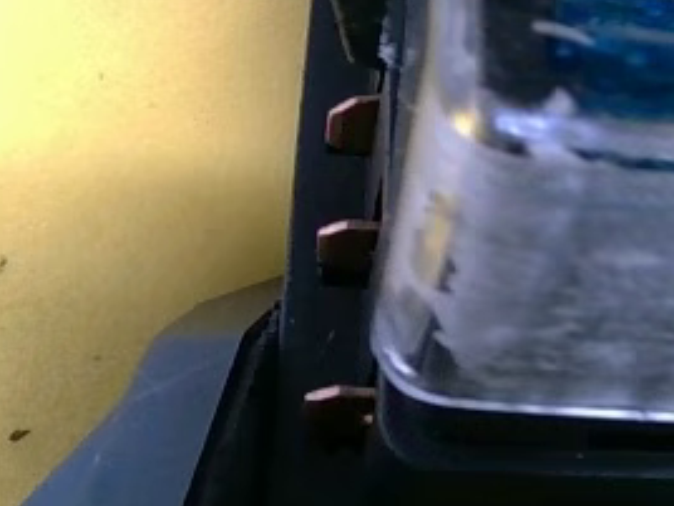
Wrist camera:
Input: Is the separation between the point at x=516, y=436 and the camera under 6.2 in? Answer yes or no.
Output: Yes
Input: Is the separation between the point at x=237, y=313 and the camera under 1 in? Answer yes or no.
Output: No
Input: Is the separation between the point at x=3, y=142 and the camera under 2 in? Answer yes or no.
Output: No
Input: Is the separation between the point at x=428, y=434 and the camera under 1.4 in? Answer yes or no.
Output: No
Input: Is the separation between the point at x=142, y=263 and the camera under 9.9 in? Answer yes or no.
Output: Yes
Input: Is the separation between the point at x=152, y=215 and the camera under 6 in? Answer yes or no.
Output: Yes
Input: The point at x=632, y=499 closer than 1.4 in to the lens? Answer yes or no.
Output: No
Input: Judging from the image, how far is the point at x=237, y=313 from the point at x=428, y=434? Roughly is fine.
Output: 1 in
